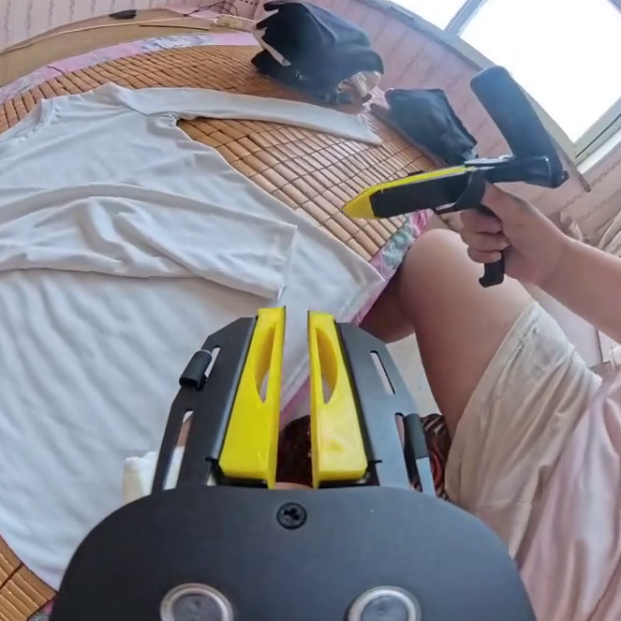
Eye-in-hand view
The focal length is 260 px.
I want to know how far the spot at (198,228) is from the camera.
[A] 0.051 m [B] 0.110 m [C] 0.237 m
C
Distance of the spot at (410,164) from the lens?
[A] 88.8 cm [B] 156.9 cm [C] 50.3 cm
C
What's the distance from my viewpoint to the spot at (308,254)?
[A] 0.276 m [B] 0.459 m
A
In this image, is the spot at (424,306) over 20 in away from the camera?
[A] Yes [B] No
B
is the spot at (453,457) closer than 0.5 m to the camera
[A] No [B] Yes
B
